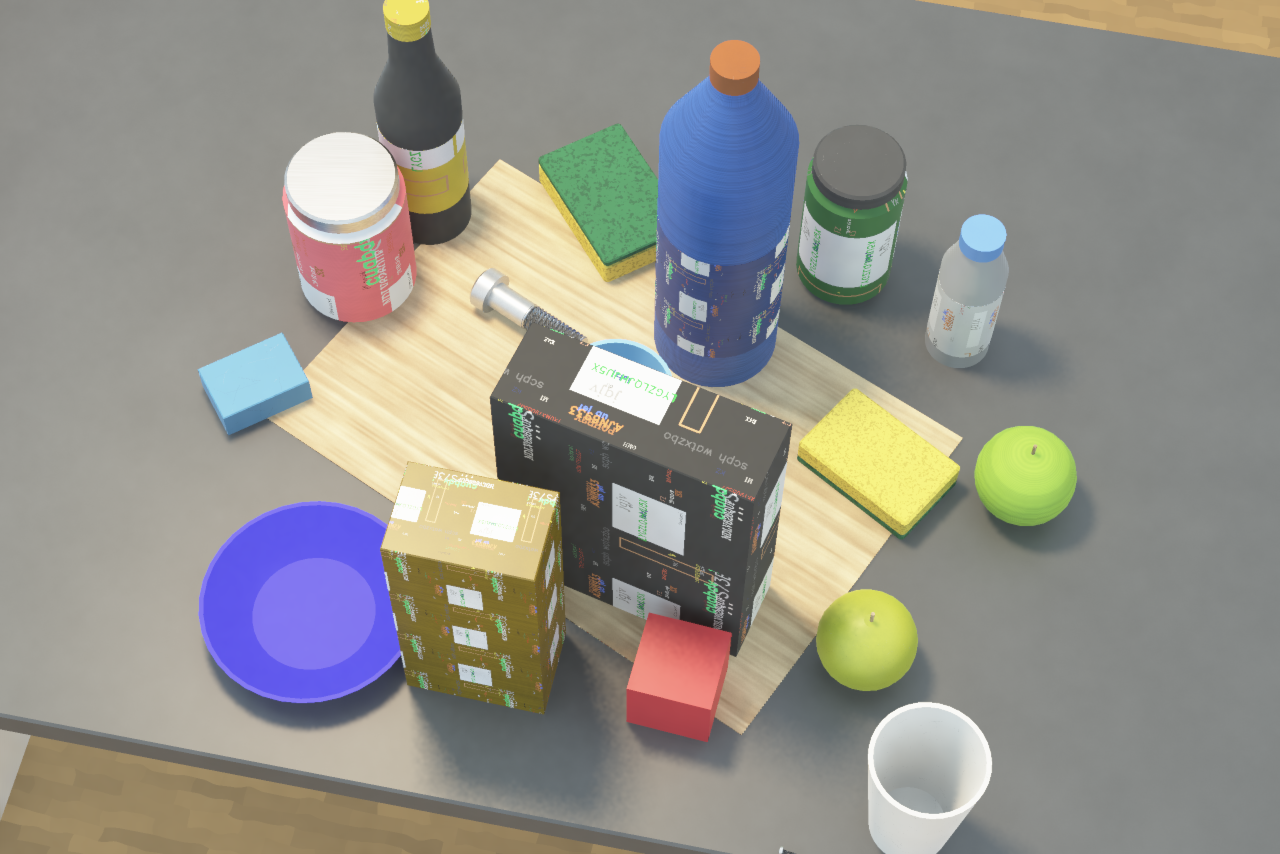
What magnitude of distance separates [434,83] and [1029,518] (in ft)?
1.62

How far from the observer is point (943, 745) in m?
1.39

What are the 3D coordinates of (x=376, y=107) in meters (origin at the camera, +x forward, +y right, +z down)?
(1.543, -0.180, -0.219)

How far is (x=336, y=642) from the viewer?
4.904ft

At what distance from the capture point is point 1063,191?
5.532 ft

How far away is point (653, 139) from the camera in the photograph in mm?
1706

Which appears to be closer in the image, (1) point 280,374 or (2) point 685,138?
(2) point 685,138

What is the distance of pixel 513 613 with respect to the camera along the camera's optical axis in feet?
4.41

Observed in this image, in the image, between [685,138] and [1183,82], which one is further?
[1183,82]

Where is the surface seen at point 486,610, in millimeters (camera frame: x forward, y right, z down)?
(1351, -92, 110)

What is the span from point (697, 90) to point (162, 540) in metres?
0.48

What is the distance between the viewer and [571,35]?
5.758 ft

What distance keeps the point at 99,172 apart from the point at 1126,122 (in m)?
0.78

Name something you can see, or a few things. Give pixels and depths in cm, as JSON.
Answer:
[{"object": "jar", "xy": [349, 226], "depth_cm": 151.7}, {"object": "sponge", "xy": [878, 463], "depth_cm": 154.1}]

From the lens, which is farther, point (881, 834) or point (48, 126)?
point (48, 126)

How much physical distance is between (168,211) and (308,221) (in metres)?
0.20

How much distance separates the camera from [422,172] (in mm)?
1577

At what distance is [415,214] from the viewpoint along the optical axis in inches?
63.90
